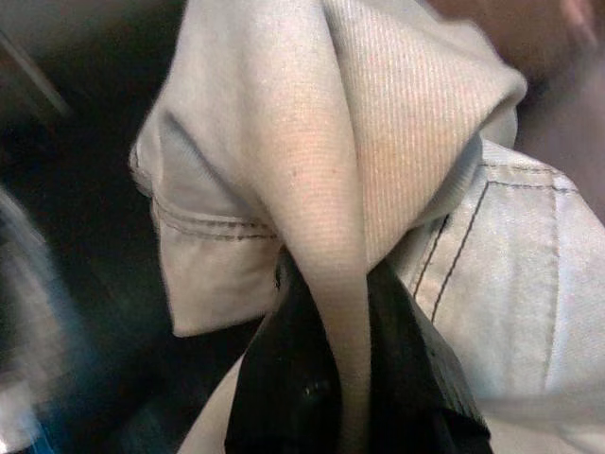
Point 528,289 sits 9.1 cm from the camera.
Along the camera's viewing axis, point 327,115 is 6.4 cm out.
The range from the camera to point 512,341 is 8.9 cm.
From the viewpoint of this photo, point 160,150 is 12.3 cm away.
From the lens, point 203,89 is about 10.1 cm away.
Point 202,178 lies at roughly 11.2 cm from the camera.
